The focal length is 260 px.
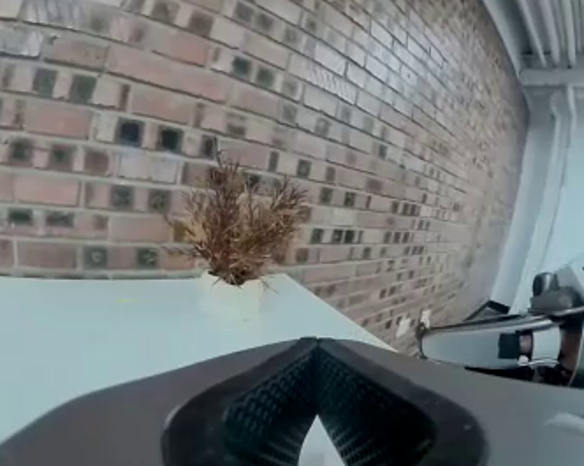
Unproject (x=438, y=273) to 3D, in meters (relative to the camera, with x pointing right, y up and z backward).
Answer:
(0.829, -0.239, -1.374)

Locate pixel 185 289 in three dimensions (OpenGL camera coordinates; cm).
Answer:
(-21.7, -11.6, -52.4)

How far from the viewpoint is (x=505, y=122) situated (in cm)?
161.0

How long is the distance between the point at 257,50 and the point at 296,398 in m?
0.629

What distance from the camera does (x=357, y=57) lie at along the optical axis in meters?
0.665

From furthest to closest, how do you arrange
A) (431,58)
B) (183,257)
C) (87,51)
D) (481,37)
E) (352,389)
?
(481,37)
(431,58)
(183,257)
(87,51)
(352,389)

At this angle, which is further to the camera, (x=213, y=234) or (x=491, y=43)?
(x=491, y=43)

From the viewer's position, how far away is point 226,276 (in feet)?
1.369

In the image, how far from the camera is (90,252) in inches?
17.47

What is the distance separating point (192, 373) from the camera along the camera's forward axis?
0.082 metres

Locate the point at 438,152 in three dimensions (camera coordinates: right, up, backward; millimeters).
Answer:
(654, 359, -1049)

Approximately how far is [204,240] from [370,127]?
2.059ft

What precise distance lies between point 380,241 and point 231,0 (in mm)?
866

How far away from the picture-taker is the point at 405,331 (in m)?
1.306

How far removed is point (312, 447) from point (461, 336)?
199 mm

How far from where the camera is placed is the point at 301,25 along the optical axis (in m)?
0.542

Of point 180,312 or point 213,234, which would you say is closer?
point 213,234

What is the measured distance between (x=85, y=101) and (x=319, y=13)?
57.8cm

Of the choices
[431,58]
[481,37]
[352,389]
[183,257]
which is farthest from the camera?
[481,37]

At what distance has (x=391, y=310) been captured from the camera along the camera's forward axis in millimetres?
1145

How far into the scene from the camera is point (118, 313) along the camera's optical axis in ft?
1.278

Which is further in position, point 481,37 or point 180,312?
point 481,37

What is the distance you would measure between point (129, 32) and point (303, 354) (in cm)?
57.0
